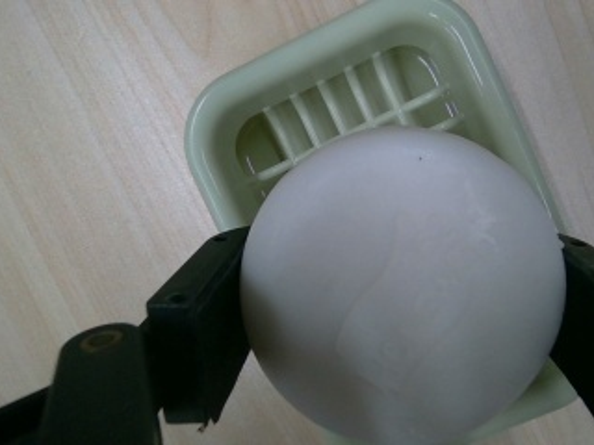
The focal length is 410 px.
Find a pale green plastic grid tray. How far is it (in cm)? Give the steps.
Position in the image: (392, 67)
Edges: (190, 114), (515, 114)
Span in the image = 515 - 190 = 325 px
Physical span ≈ 8.4 cm
Distance from the camera = focal length × physical span / span in the image = 410 × 8.4 / 325 = 10.6 cm
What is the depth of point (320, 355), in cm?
7.3
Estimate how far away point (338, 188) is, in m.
0.07
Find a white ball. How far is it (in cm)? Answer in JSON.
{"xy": [403, 279], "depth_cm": 7.0}
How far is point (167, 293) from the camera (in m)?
0.07
